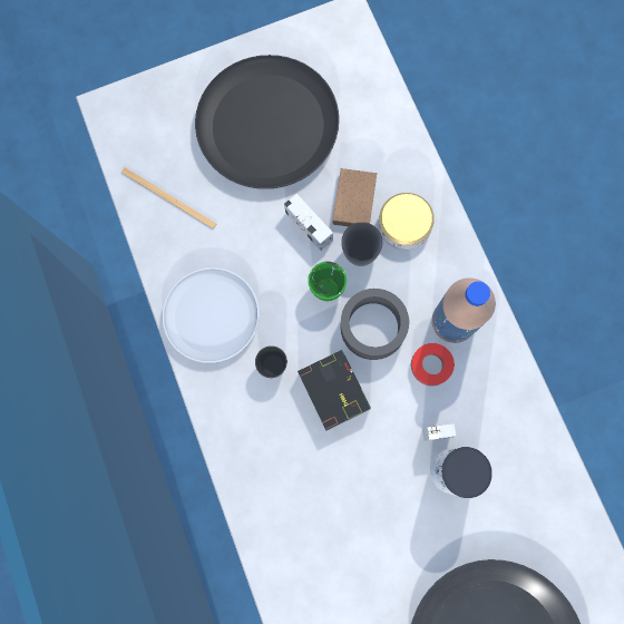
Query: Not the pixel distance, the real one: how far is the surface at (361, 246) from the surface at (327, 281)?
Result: About 78 mm
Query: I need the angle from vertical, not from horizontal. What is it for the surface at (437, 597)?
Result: About 60 degrees
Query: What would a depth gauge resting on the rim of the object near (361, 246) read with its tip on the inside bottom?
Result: About 58 mm
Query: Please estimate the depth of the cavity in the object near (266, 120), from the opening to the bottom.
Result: About 18 mm
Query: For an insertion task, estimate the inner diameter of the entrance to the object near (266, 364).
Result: About 44 mm
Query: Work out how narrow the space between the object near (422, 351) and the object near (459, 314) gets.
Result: About 12 mm
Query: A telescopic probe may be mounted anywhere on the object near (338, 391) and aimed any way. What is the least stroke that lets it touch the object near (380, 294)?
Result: About 12 mm
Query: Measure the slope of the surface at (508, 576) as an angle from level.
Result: About 29 degrees
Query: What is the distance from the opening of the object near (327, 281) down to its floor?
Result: About 51 mm
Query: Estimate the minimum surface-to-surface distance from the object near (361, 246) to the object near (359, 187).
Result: About 15 mm
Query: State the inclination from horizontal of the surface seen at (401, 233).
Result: About 1 degree
